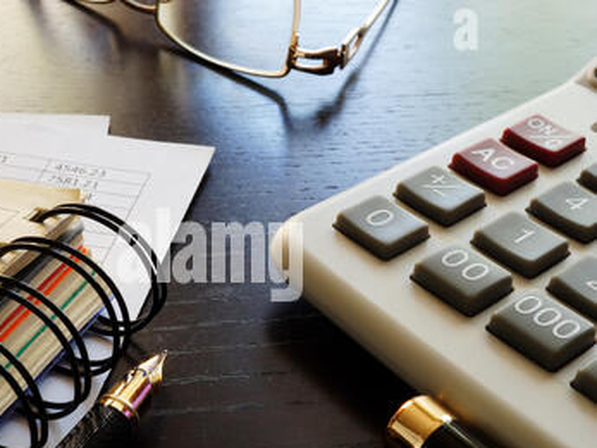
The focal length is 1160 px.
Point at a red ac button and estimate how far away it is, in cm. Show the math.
Pixel: (494, 166)
Edge pixels: (453, 157), (537, 174)
Span in the image = √((537 − 453)² + (174 − 157)²) = 86 px
True span ≈ 1.6 cm
Distance = focal length × true span ÷ span in the image = 1160 × 1.6 ÷ 86 = 21.6 cm
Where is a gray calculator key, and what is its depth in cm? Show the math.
Pixel: (463, 278)
Edge pixels: (415, 266), (510, 292)
Span in the image = √((510 − 415)² + (292 − 266)²) = 98 px
True span ≈ 1.7 cm
Distance = focal length × true span ÷ span in the image = 1160 × 1.7 ÷ 98 = 20.1 cm
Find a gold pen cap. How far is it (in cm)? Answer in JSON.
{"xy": [413, 428], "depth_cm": 18.2}
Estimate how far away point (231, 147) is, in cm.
26.7
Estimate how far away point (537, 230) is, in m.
0.205
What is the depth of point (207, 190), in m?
0.251
